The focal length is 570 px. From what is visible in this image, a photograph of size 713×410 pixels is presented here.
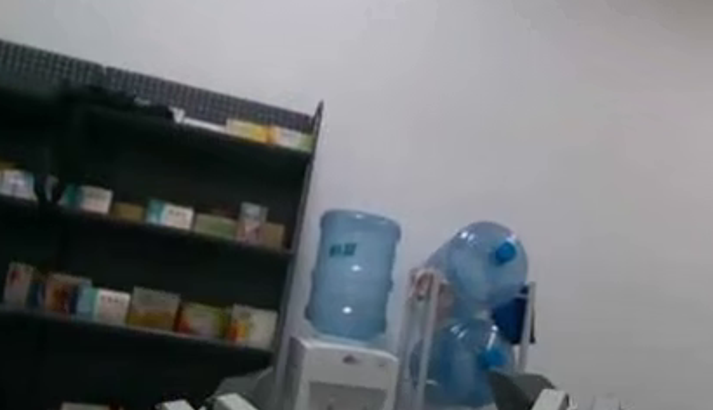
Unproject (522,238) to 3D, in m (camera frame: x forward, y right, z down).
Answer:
(2.266, 0.662, 0.137)

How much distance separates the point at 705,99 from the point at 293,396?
222.2cm

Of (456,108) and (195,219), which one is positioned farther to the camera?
(456,108)

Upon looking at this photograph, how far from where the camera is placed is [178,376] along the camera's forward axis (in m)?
1.901

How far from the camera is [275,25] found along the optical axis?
214.3 cm

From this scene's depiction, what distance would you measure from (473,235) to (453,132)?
1.902ft

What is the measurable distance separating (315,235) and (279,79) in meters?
0.585

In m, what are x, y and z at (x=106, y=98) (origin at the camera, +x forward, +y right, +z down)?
(1.693, -0.728, -0.310)

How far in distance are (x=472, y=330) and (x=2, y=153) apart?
161.3cm

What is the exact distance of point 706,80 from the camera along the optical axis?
2.573 meters

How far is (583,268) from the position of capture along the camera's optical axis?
7.590 ft

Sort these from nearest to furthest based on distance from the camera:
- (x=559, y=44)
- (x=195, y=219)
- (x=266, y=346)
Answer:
(x=266, y=346)
(x=195, y=219)
(x=559, y=44)

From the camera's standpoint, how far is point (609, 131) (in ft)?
7.944

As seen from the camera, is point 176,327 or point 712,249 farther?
point 712,249

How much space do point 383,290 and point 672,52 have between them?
1.761 meters

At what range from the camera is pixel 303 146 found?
1887 millimetres

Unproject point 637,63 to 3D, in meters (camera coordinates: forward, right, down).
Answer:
(2.495, 1.217, -0.610)

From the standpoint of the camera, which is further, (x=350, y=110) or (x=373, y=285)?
(x=350, y=110)

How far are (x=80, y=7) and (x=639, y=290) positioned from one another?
7.862 ft

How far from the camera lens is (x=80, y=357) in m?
1.840

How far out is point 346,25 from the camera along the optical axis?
2205 mm

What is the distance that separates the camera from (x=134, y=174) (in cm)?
191.6

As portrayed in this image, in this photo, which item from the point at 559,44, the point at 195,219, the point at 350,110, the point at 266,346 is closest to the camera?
the point at 266,346
